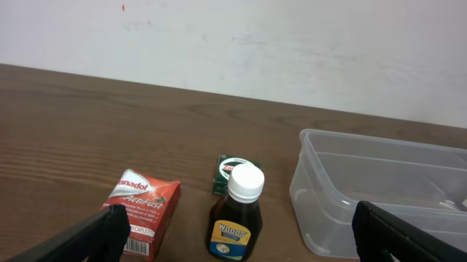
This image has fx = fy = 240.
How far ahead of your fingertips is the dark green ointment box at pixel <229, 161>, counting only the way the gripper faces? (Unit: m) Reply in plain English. The gripper's remaining advance to be level with the dark green ointment box at pixel <229, 161> is 0.219 meters.
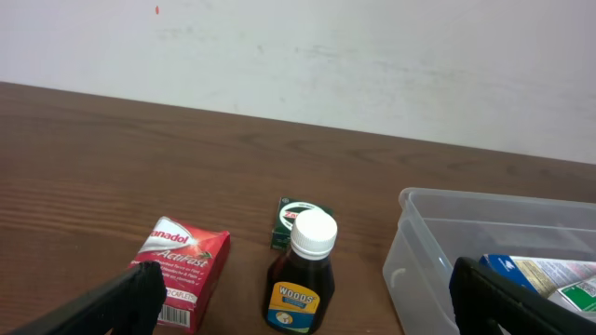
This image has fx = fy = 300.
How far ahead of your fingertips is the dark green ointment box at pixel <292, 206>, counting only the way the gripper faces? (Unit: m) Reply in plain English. The gripper's remaining advance to be level with the dark green ointment box at pixel <292, 206> is 0.220 meters.
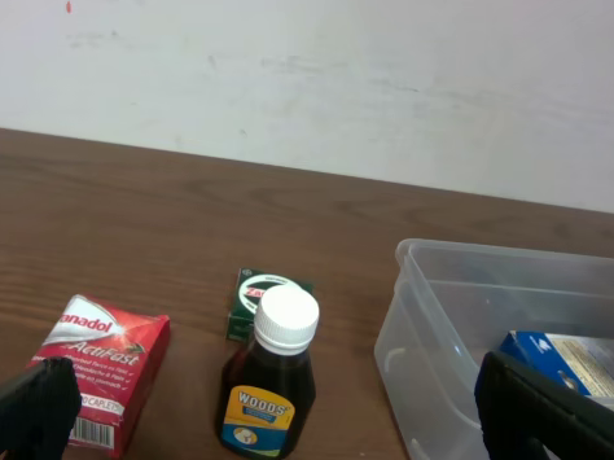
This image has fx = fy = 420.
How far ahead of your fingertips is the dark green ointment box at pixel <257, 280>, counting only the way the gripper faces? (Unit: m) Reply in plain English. The gripper's remaining advance to be level with the dark green ointment box at pixel <257, 280> is 0.220 meters.
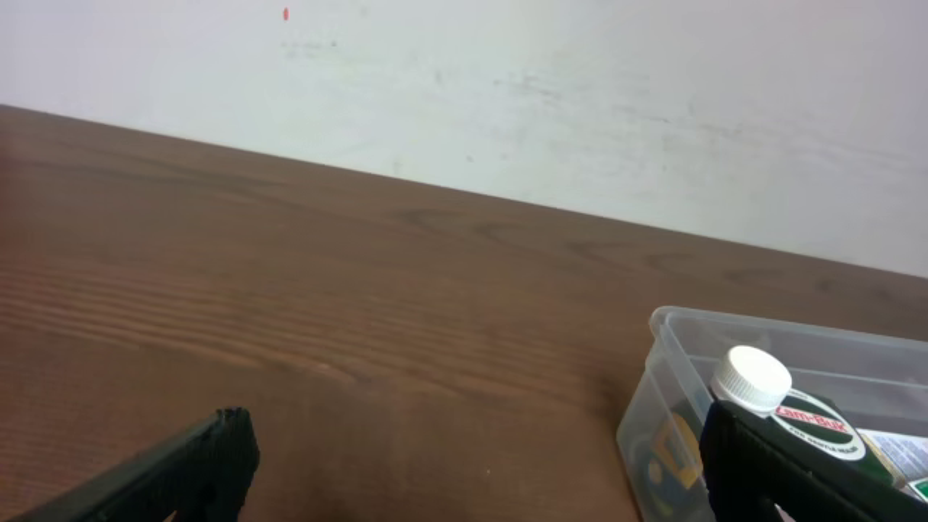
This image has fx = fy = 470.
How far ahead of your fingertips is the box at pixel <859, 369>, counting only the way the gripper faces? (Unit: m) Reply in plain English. The gripper's remaining advance to be level with the box at pixel <859, 369> is 0.178 meters.
